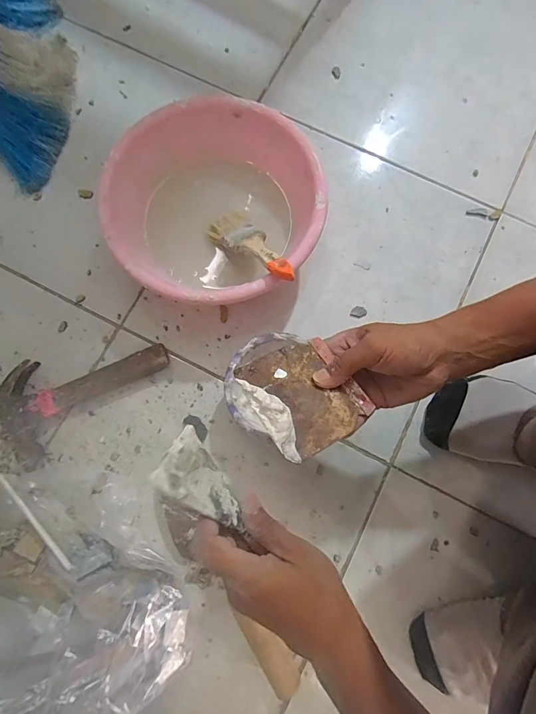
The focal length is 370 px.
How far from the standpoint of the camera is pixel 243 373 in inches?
13.59

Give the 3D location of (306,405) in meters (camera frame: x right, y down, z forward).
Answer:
(0.035, 0.044, 0.336)

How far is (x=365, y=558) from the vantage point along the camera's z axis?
456 mm

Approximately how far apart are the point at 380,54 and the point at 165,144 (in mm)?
381

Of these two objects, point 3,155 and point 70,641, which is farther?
point 3,155

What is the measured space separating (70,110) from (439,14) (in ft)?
1.963

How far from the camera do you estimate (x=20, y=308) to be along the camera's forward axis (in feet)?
1.687

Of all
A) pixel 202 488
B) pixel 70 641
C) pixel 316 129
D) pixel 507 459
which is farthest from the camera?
pixel 316 129

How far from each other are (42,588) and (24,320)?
0.333 metres

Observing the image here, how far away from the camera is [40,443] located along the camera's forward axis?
47.8 centimetres

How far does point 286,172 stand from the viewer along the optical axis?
51.9cm

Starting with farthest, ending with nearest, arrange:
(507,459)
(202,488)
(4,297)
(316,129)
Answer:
(316,129) → (4,297) → (507,459) → (202,488)

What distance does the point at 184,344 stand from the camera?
50.7 centimetres

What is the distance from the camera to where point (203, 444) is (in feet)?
1.565

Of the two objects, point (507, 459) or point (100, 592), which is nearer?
point (100, 592)

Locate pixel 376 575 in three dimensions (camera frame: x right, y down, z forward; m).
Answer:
(0.132, 0.265, 0.453)

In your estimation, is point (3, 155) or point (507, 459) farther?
point (3, 155)

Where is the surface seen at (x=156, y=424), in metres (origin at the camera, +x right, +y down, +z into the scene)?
(-0.145, 0.088, 0.486)

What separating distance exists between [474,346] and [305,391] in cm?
15.3

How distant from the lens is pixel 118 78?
0.580m

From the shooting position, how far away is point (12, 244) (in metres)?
0.529

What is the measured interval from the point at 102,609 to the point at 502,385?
1.711ft

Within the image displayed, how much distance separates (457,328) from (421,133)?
410 millimetres
